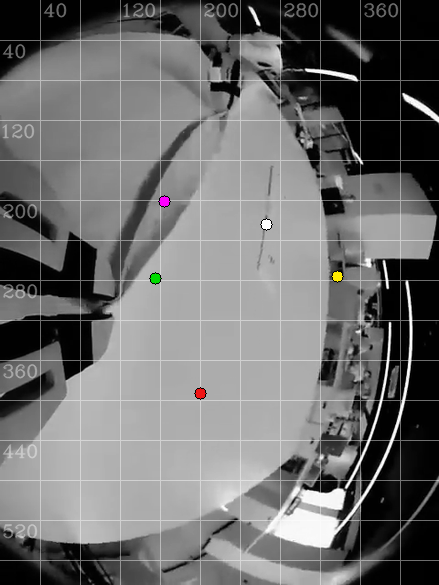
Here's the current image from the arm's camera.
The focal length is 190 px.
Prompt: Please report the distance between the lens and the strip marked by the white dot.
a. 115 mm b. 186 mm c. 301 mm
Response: c

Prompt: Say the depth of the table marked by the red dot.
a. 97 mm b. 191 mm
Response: b

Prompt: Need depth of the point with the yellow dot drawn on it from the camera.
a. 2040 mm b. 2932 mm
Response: b

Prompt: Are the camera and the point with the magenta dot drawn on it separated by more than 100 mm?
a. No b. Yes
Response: b

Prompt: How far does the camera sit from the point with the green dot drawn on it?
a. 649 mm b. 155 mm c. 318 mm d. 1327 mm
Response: b

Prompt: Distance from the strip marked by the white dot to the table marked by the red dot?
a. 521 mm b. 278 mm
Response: b

